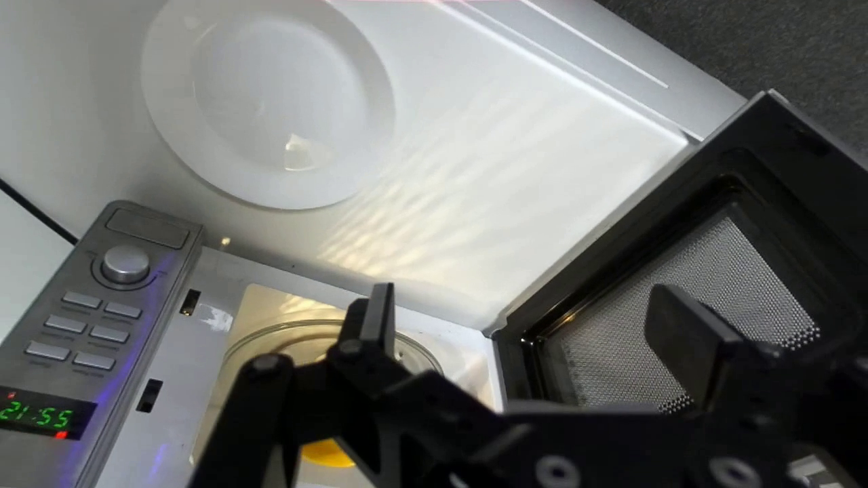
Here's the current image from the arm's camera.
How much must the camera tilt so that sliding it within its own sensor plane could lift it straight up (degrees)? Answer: 47
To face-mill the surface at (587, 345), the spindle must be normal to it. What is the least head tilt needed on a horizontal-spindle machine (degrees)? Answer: 12
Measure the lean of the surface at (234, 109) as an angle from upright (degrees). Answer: 85
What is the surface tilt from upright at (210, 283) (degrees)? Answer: 1
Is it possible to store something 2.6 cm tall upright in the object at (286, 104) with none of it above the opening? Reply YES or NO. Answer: NO
